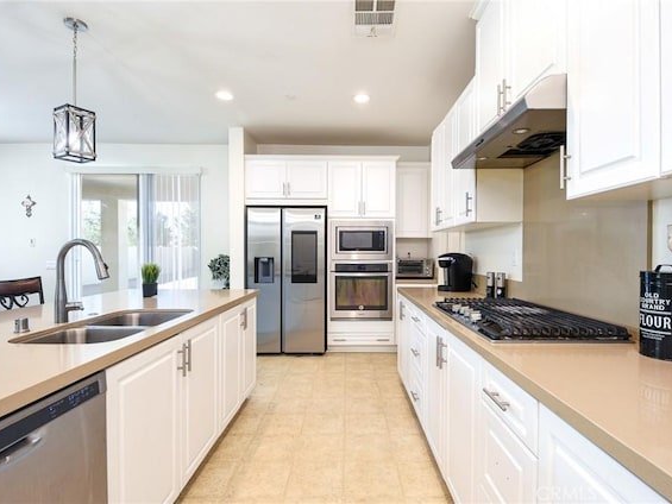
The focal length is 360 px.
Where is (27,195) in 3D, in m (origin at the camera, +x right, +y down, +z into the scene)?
(-4.17, -0.77, 5.11)

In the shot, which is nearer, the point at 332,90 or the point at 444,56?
the point at 444,56

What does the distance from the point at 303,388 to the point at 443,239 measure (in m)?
2.24

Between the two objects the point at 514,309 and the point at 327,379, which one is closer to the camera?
the point at 514,309

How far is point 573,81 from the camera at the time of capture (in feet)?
3.78

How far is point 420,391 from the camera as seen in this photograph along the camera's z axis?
2.30m

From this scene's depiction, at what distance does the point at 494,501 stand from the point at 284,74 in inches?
117

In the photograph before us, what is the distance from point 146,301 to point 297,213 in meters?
2.14

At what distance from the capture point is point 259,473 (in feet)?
6.54

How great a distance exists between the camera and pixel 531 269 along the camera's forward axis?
209 cm

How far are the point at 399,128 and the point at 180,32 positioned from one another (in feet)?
8.24

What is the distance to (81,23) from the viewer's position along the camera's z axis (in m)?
2.31

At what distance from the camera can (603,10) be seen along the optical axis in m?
1.01

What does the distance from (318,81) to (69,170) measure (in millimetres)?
4044

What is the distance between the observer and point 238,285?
427cm

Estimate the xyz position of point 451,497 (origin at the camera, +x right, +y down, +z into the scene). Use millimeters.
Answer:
(565, 1196, 1743)

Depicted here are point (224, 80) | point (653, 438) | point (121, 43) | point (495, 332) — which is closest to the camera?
point (653, 438)

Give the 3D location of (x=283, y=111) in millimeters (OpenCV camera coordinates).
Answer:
(-521, -1426, 3692)

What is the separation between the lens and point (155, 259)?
16.5 feet

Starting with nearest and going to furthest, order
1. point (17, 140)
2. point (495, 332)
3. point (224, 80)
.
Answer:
point (495, 332)
point (224, 80)
point (17, 140)

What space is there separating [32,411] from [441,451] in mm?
1616

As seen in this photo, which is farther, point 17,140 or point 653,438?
point 17,140

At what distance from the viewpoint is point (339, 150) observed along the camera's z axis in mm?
4908
